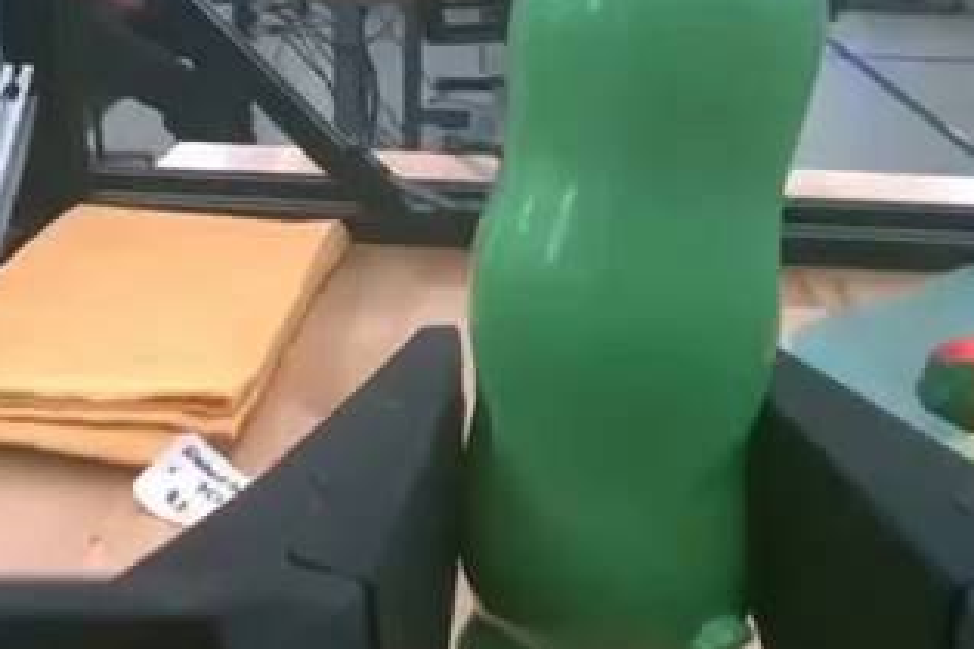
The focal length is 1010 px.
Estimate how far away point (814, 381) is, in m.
0.09
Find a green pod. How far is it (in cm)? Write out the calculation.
Location: (669, 4)
Edges: (474, 247), (775, 285)
Size in pixels = √((775 - 474)² + (285 - 247)²) = 303 px
True size ≈ 2.5 cm
Distance from the camera = focal length × true size / size in pixels = 1010 × 2.5 / 303 = 8.3 cm
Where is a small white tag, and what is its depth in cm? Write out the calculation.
Location: (187, 483)
Edges: (158, 515), (217, 456)
Size in pixels = √((217 - 158)² + (515 - 456)²) = 83 px
True size ≈ 3.2 cm
Distance from the camera = focal length × true size / size in pixels = 1010 × 3.2 / 83 = 38.9 cm
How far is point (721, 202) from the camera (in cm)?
8.0
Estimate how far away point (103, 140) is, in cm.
70.3
